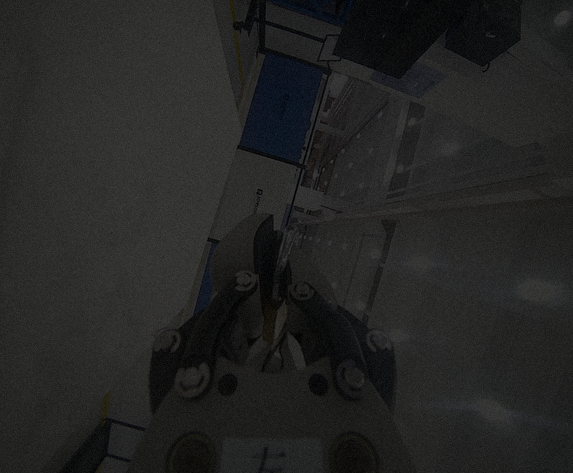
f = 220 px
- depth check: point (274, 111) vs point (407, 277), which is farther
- Point (407, 277).
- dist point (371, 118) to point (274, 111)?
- 24.5 ft.
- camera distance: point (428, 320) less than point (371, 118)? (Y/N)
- Y.
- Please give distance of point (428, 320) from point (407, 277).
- 4.8 ft.
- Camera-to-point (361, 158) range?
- 29.7 ft.
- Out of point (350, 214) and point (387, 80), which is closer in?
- Point (387, 80).
